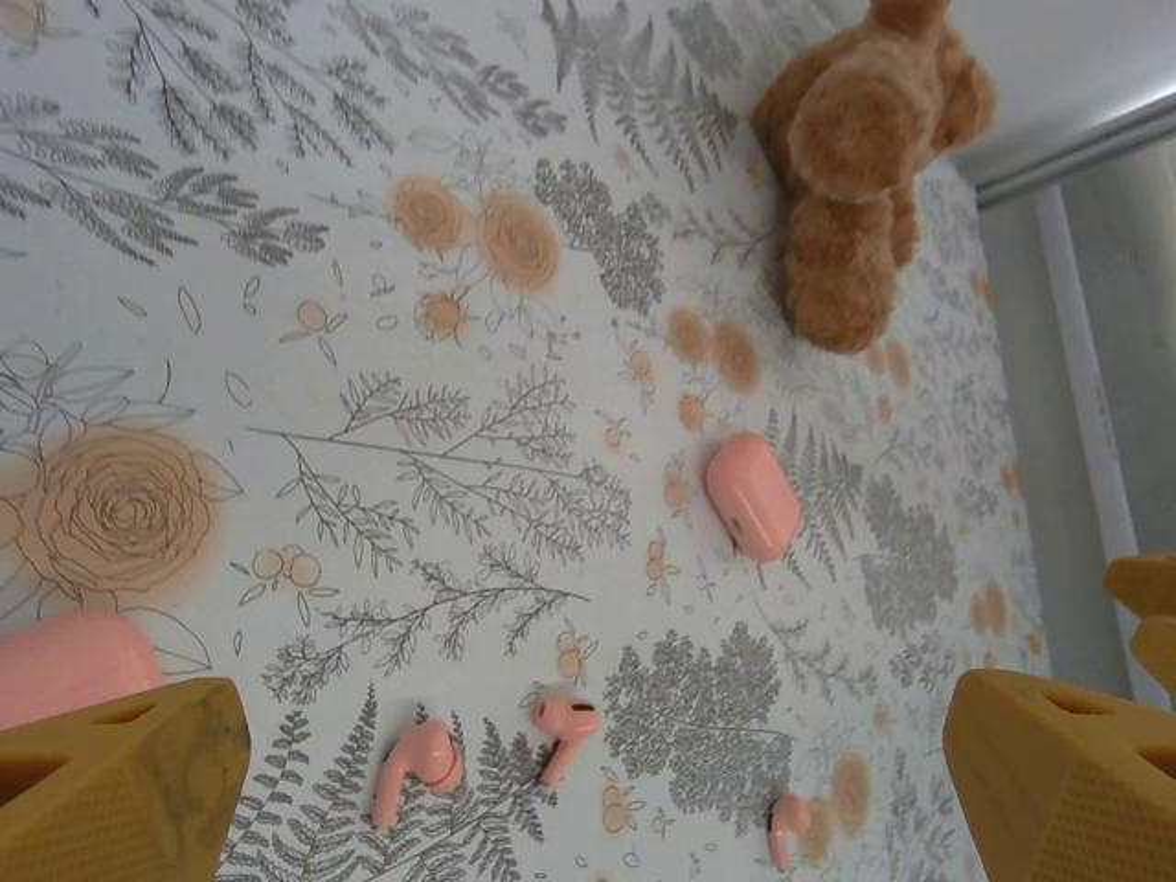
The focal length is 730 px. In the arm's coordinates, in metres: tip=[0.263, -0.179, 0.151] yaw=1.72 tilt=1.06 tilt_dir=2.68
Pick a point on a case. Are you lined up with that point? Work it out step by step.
Case: at (752, 493)
Going straight down, the gripper lands at: (224, 711)
Offset right in the picture ~ 0.209 m
Offset up in the picture ~ 0.092 m
Picture right, in the arm's axes = (cos(yaw), sin(yaw)) = (cos(1.72), sin(1.72)) = (-0.149, 0.989)
Picture up, in the arm's axes = (-sin(yaw), cos(yaw)) = (-0.989, -0.149)
Move = offset right * picture right + offset up * picture up = 0.209 * (-0.149, 0.989) + 0.092 * (-0.989, -0.149) = (-0.122, 0.193) m
New position = tip + move = (0.263, -0.179) + (-0.122, 0.193) = (0.141, 0.014) m
Length of the move = sqrt((-0.122)**2 + 0.193**2) = 0.228 m
Lined up (within 0.02 m)? 0.228 >= 0.02, so no
